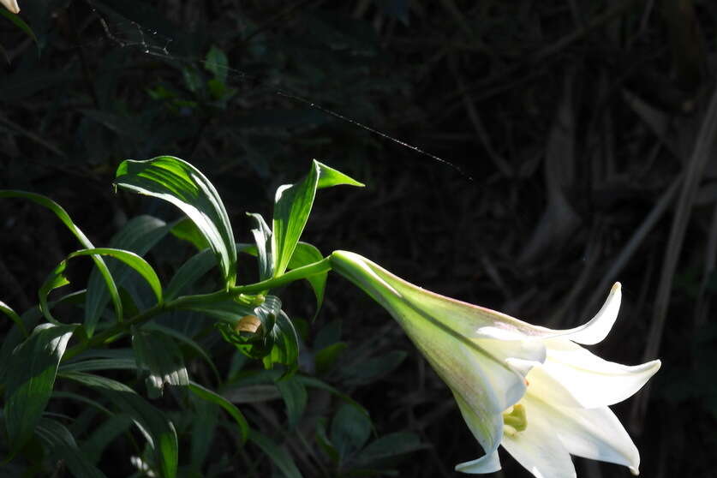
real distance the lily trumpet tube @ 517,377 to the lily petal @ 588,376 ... 1.9 inches.
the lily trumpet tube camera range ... 23.9 inches.
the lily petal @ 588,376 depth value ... 25.4 inches.
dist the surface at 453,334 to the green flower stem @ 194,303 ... 4.5 inches.
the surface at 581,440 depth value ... 26.0 inches.
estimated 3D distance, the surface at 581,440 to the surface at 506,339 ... 3.0 inches.
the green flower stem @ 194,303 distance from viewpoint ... 25.3 inches.
